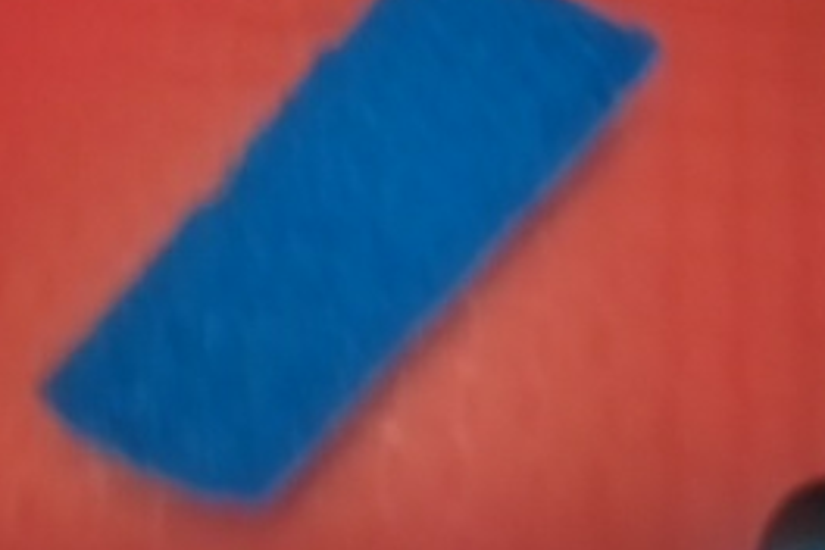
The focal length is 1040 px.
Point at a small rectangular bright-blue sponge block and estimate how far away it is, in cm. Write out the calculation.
Position in the image: (351, 214)
Opposite edges: (254, 139), (444, 306)
Span in pixels = sqrt((444 - 254)^2 + (306 - 139)^2) = 253 px
Actual span ≈ 2.9 cm
Distance = focal length * actual span / span in pixels = 1040 * 2.9 / 253 = 11.9 cm
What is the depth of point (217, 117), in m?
0.129
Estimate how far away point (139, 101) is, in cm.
12.9
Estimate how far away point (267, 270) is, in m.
0.115
